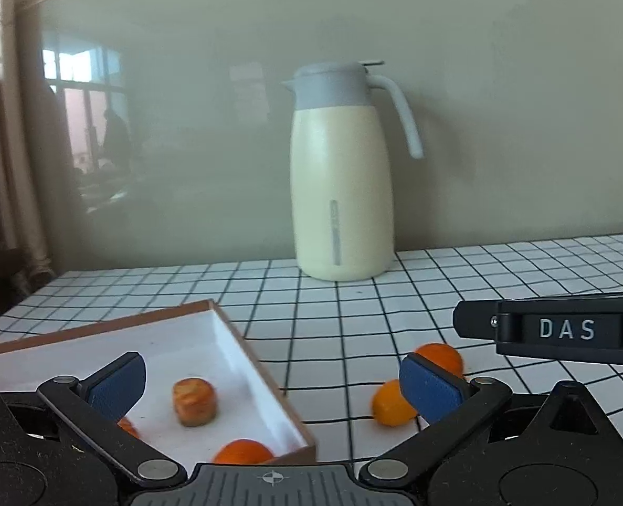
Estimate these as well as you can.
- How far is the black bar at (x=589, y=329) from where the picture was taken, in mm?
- Around 96 mm.
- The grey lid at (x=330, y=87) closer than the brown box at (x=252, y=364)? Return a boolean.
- false
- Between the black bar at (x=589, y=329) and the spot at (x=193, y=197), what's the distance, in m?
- Approximately 0.585 m.
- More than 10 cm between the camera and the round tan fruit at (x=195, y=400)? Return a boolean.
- true
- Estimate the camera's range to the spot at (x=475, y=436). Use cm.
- Its depth is about 7.4 cm.
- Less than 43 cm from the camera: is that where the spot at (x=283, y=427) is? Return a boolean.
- true
